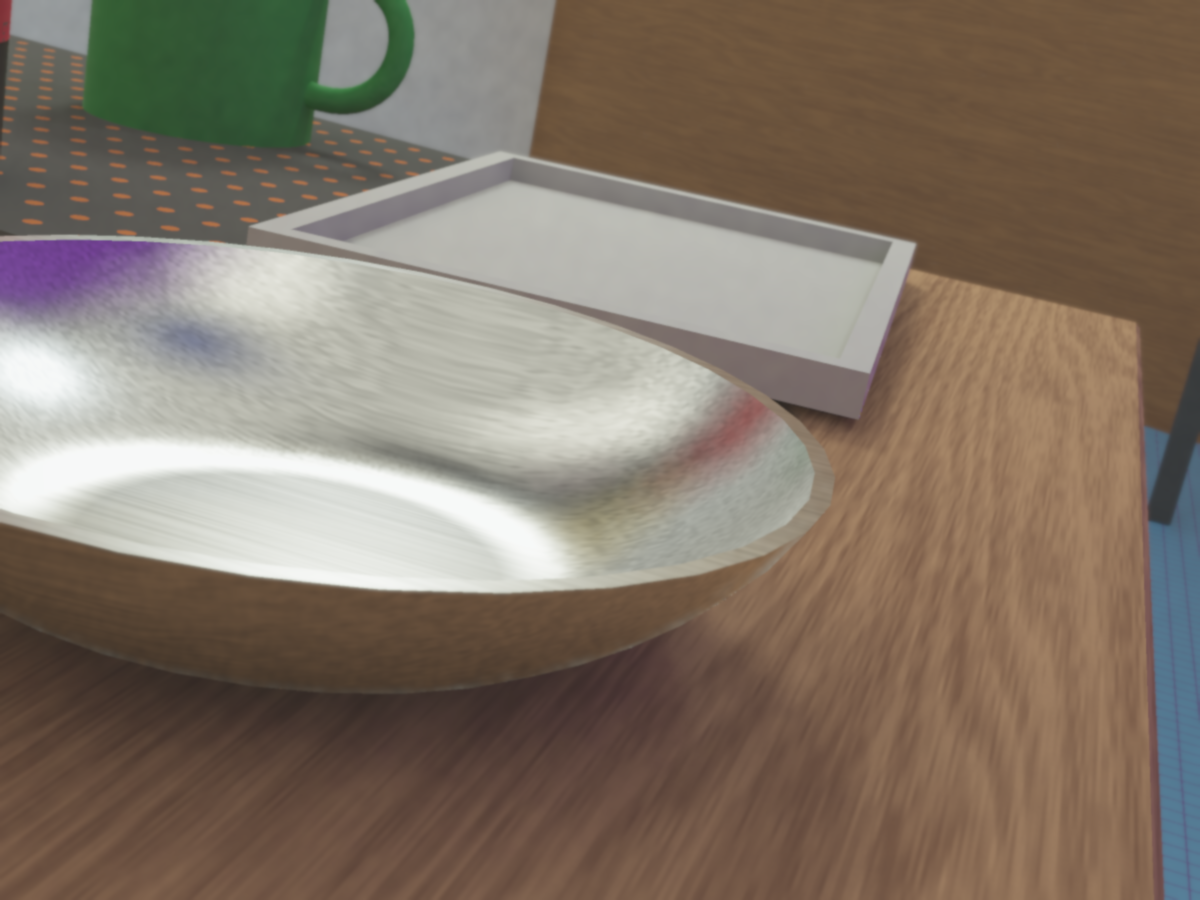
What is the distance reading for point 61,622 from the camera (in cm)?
18.4

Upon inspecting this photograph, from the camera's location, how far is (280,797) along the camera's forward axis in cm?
19.0

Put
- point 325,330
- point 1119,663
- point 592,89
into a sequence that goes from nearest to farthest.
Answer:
1. point 1119,663
2. point 325,330
3. point 592,89

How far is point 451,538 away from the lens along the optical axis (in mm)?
266

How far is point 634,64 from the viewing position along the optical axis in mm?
4592

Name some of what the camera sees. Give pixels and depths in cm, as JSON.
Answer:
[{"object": "tray", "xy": [638, 265], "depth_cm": 50.2}]

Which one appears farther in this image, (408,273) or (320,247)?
(320,247)

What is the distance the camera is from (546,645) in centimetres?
18.9

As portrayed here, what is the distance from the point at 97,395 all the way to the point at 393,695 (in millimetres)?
93

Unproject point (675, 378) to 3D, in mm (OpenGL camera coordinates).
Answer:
(13, 12, -287)

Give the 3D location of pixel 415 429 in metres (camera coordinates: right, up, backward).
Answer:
(-0.033, 0.004, -0.297)

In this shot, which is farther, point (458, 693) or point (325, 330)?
point (325, 330)

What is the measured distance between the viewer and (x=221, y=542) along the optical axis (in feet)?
0.810

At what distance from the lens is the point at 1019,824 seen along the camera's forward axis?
21.8cm

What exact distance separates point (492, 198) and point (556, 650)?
39.3 cm

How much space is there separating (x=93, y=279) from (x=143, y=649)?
12.2 centimetres

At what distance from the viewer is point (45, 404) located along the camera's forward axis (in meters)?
0.270

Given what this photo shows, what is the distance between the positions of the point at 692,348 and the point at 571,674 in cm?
17.0
